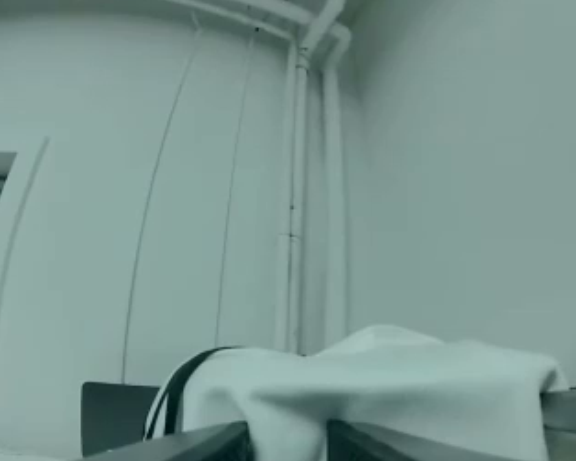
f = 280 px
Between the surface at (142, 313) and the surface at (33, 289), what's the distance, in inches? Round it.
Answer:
15 in.
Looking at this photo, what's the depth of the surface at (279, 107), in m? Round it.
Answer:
1.34 m.
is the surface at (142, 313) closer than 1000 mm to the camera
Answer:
Yes.
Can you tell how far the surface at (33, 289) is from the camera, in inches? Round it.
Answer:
28 in.
